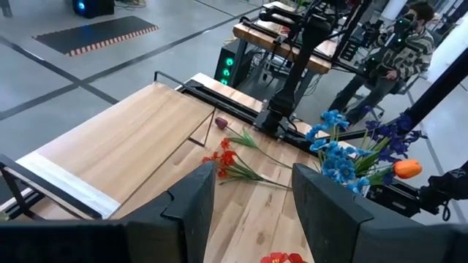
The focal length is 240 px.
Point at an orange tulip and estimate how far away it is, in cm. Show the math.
Pixel: (406, 167)
Endpoints: (407, 160), (407, 178)
Size in pixels = 178 − 160 = 18 px
Physical size ≈ 3.4 cm
Distance from the camera = focal length × physical size ÷ size in pixels = 240 × 3.4 ÷ 18 = 45.3 cm
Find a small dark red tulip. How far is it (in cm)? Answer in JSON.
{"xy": [220, 121], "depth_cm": 82.8}
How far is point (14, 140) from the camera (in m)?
1.545
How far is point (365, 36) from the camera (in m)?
2.268
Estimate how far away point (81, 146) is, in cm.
45.8
